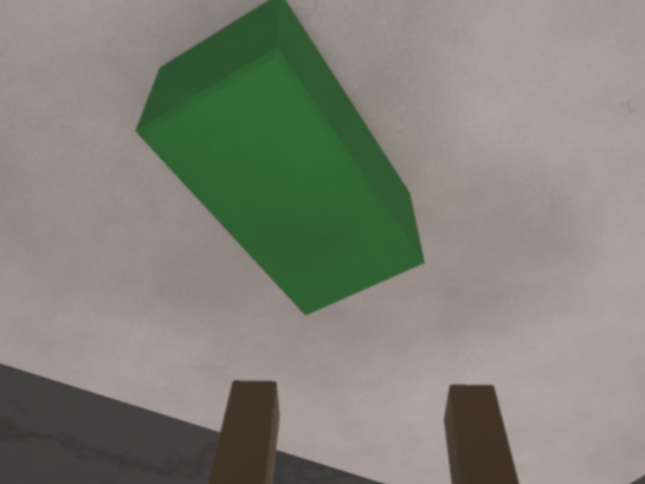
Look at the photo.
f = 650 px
[INFO] range to the surface at x=324, y=468: 28 cm.
[INFO] closer: the surface at x=469, y=239 or the surface at x=612, y=65: The surface at x=612, y=65.
[INFO] 3D dist the surface at x=612, y=65 to the surface at x=634, y=207: 5 cm.
[INFO] distance between the surface at x=463, y=126 and the surface at x=324, y=468: 17 cm.
[INFO] measured depth of the block at x=283, y=159: 14 cm.
[INFO] the surface at x=634, y=207 depth (from camera): 19 cm.
